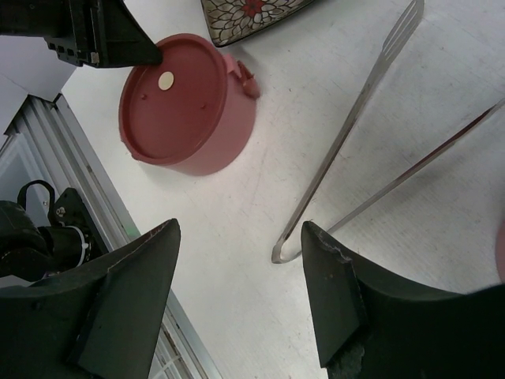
### Seen from the wrist camera, should the robot steer its gripper left or right to approach the lid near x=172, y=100?
left

### Turning the photo upside down by spinning it 180 degrees, on which side would the lid appear, left or right?
right

